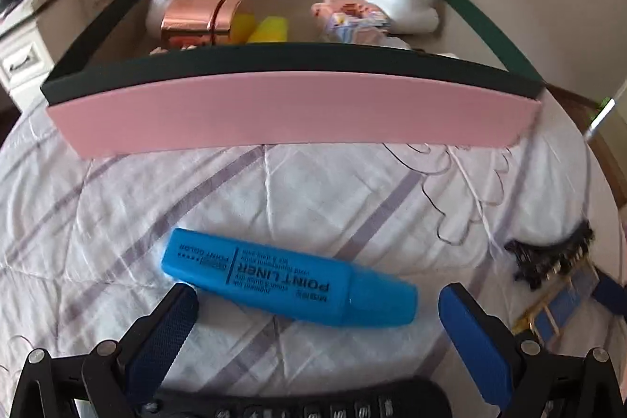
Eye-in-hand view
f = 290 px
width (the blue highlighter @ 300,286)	2.4 cm
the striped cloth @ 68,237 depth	11.0 cm
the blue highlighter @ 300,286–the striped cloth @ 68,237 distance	12.3 cm
